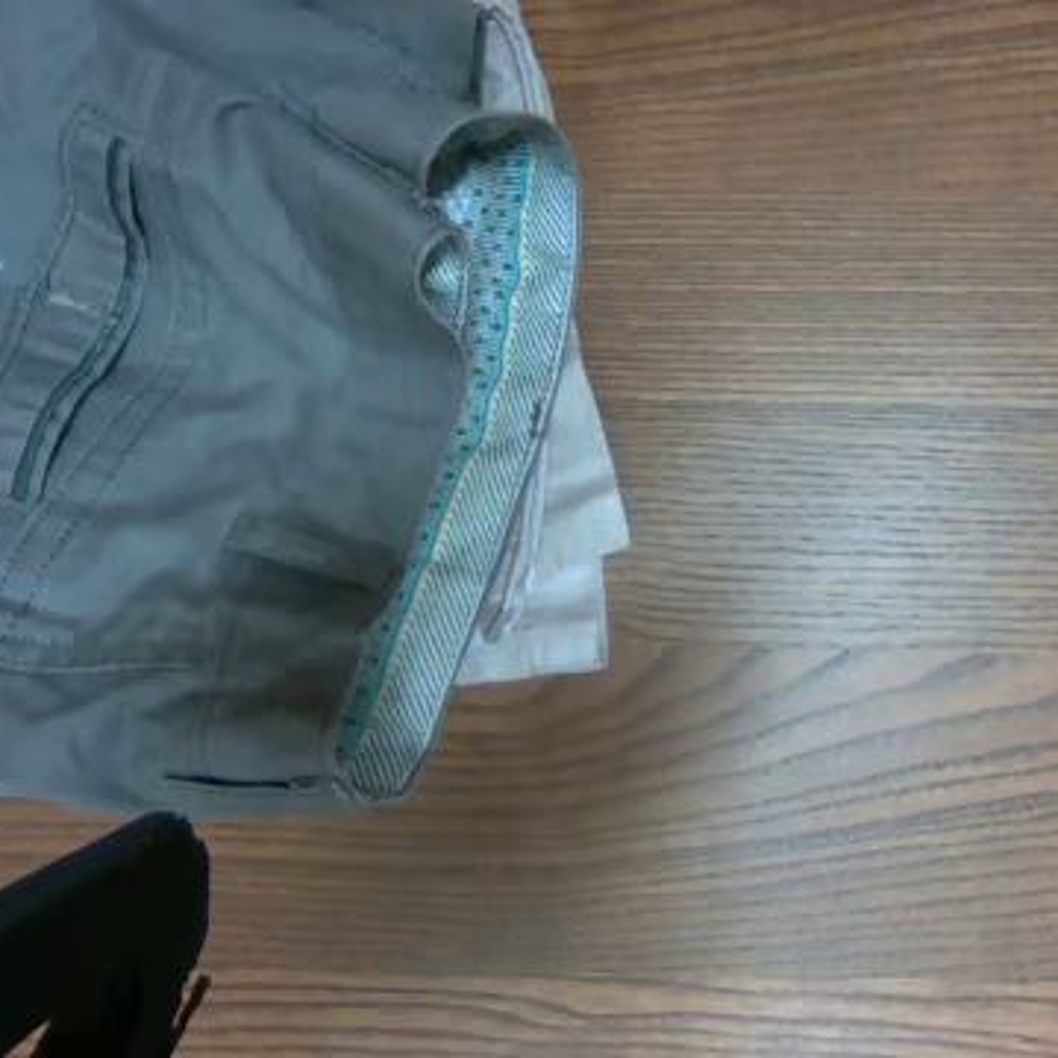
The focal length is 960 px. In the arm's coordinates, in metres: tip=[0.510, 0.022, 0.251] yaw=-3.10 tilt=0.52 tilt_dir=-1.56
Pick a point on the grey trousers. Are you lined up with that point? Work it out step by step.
Grey trousers: at (148, 239)
Going straight down, the gripper lands at: (647, 670)
Error right in the picture ≈ -0.148 m
Error up in the picture ≈ 0.129 m
Picture right, in the arm's axes = (cos(yaw), sin(yaw)) = (cos(-3.10), sin(-3.10)) = (-0.999, -0.042)
Picture up, in the arm's axes = (-sin(yaw), cos(yaw)) = (0.042, -0.999)
Move = error right · picture right + error up · picture up = -0.148 · (-0.999, -0.042) + 0.129 · (0.042, -0.999) = (0.153, -0.123) m
Goal = tip + move = (0.510, 0.022) + (0.153, -0.123) = (0.663, -0.101) m
Length of the move = √(0.153² + (-0.123)²) = 0.196 m
Lined up (within 0.02 m)? 0.196 ≥ 0.02, so no
